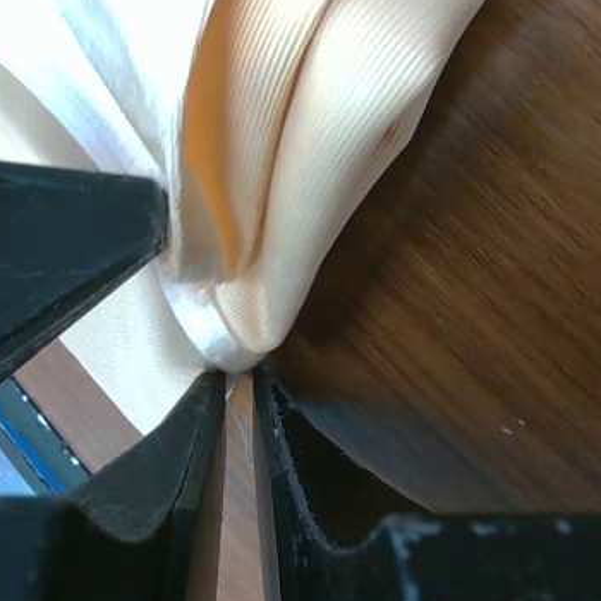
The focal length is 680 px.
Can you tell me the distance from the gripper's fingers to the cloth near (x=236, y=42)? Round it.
approx. 8 cm

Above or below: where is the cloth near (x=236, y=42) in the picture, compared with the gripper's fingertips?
above

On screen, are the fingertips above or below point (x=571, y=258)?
below

